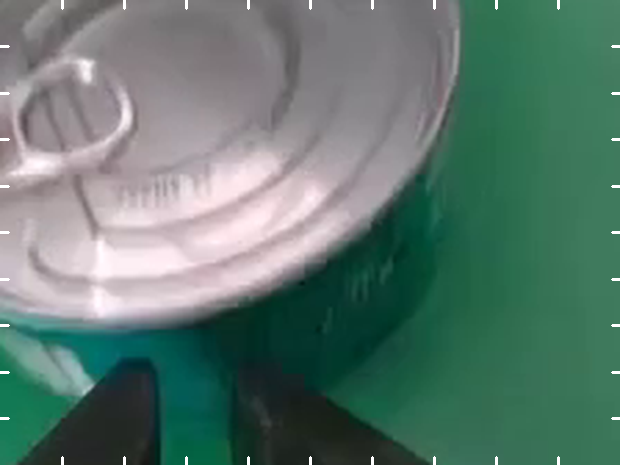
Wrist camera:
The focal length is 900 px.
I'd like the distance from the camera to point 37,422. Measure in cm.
The camera sees point 37,422 at a depth of 13.3 centimeters.
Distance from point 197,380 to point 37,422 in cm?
The real-world distance between point 37,422 and point 197,380 is approximately 3.3 centimeters.
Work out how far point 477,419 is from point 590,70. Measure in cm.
In the real scene, point 477,419 and point 590,70 are separated by 6.5 centimeters, point to point.
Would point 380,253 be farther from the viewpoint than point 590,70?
no
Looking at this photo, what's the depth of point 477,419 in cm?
Point 477,419 appears at a camera distance of 12.9 centimeters.
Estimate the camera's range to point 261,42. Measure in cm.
In this image, the depth of point 261,42 is roughly 12.5 centimeters.
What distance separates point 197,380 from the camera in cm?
Point 197,380 lies at roughly 11.7 centimeters from the camera.
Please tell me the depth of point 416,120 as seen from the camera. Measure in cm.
In camera coordinates, point 416,120 has a depth of 11.4 centimeters.
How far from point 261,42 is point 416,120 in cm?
As the crow flies, point 416,120 to point 261,42 is 2.6 centimeters.
